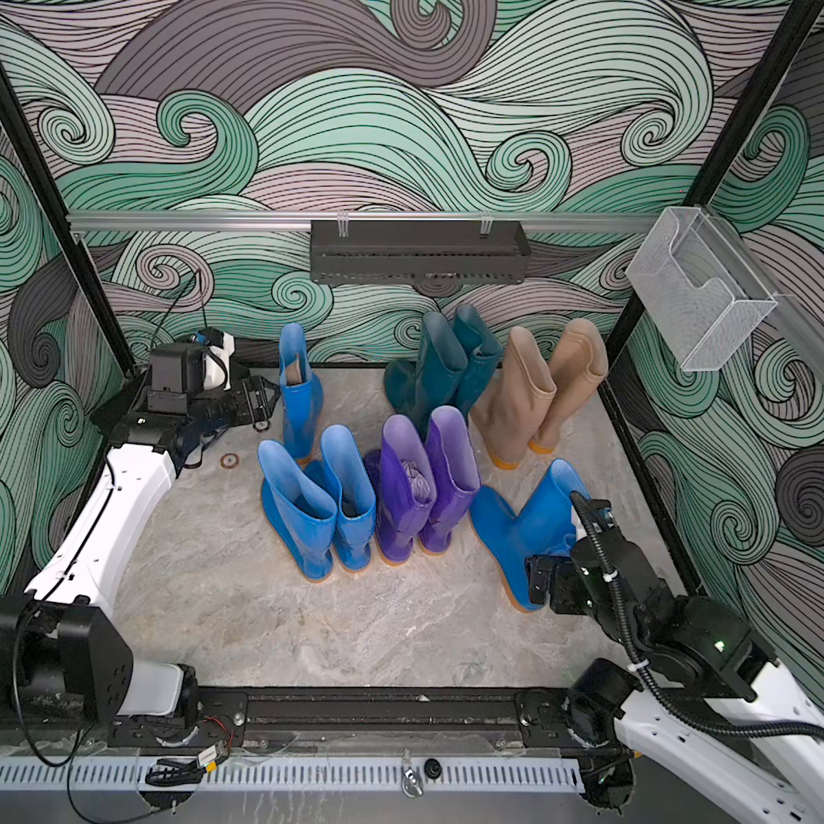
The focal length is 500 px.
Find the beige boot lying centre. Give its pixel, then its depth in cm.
(581, 357), 91.8 cm
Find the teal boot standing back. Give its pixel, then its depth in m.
(419, 386), 0.987 m
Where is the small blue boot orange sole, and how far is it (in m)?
(303, 393), 0.851 m
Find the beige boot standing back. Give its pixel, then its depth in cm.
(507, 414), 95.7 cm
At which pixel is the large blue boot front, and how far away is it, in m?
(356, 520), 0.678 m
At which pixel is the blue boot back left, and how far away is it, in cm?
(302, 520), 69.4 cm
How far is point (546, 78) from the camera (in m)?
0.807
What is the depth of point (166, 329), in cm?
119.5
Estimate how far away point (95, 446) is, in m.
1.120
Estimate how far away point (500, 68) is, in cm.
79.6
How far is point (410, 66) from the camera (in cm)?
78.5
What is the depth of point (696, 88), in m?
0.808
